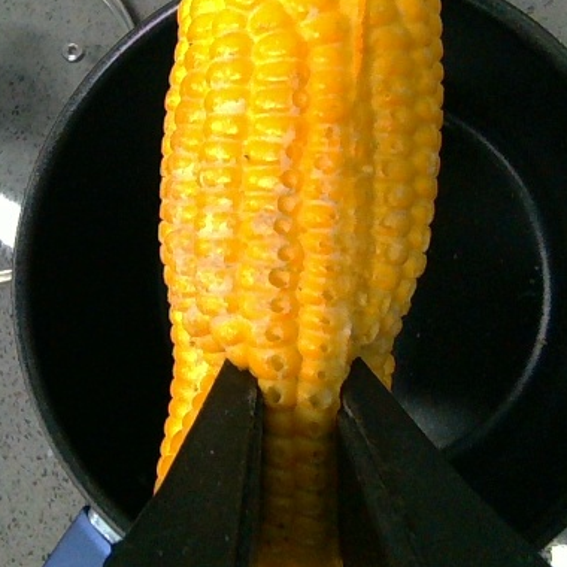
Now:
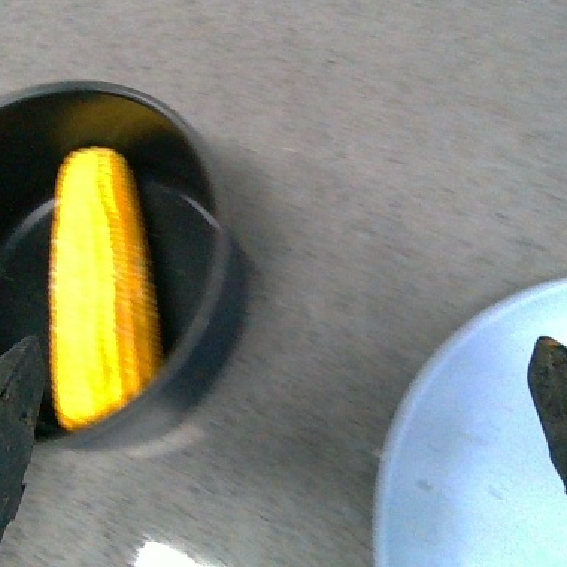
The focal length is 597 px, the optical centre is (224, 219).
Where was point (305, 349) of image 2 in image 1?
out of view
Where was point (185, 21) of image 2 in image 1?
out of view
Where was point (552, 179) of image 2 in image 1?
out of view
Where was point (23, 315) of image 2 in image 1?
hidden
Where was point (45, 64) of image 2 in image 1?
out of view
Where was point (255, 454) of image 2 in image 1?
out of view
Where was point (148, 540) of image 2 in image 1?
out of view
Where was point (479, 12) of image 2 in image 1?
out of view
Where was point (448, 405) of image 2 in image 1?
out of view
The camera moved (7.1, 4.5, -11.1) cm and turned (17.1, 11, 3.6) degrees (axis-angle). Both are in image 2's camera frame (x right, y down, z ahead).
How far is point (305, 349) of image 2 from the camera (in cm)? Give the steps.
Same point in image 1: out of view, so can't triangulate
Estimated depth ≈ 29.7 cm
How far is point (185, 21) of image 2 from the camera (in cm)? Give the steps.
Same point in image 1: out of view, so can't triangulate
Estimated depth ≈ 40.4 cm
